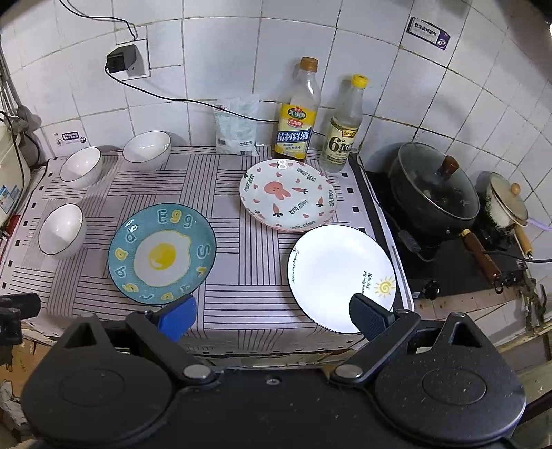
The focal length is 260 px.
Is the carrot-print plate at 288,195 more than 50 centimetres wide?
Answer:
no
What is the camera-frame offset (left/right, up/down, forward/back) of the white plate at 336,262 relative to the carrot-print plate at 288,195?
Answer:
right 8.0 centimetres, down 13.2 centimetres, back 8.0 centimetres
